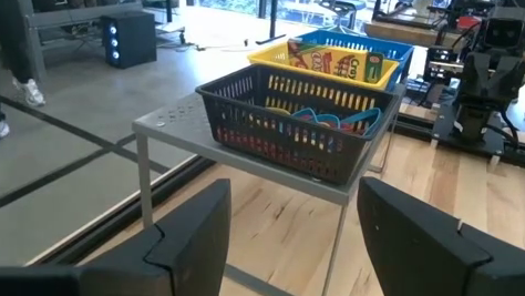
[INFO] lateral move to align with the black basket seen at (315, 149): 0.026 meters to the right.
[INFO] the black basket depth (from camera): 0.277 meters.
